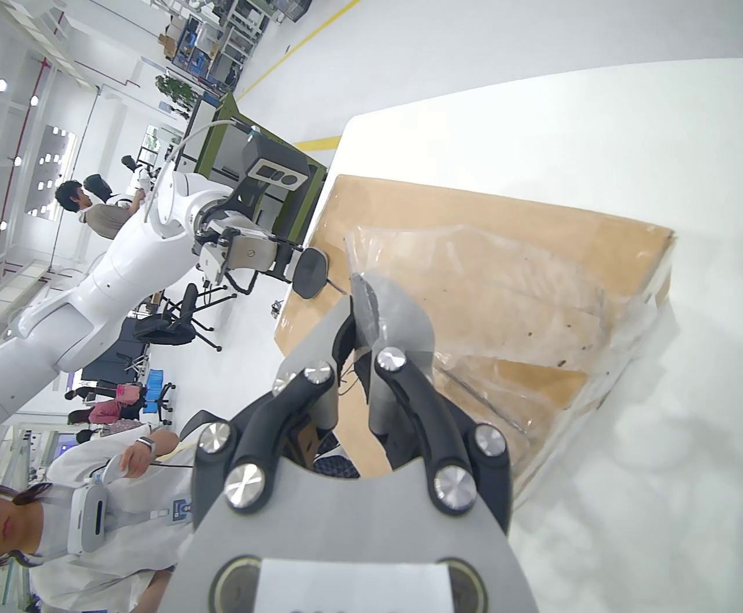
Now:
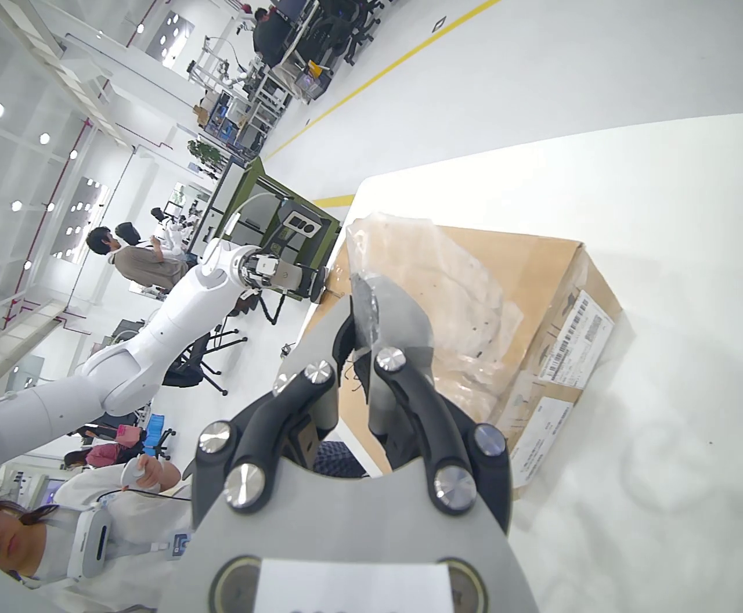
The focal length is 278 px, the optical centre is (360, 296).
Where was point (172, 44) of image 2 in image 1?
out of view
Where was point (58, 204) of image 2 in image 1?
[25, 157]
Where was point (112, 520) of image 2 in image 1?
[108, 494]
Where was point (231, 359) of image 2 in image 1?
[223, 315]
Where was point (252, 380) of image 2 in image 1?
[245, 336]
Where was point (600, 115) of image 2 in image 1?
[624, 46]
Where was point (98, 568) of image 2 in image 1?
[99, 541]
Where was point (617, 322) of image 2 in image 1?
[661, 313]
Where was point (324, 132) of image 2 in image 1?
[307, 61]
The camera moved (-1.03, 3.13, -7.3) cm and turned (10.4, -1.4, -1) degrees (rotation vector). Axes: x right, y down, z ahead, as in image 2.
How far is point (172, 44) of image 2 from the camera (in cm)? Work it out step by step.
Match in image 1: out of view, so can't triangulate
Depth by eye ≈ 482.3 cm
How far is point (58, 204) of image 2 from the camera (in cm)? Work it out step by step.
Match in image 1: (25, 157)
Lens distortion: too large to triangulate
Depth by eye ≈ 496.7 cm
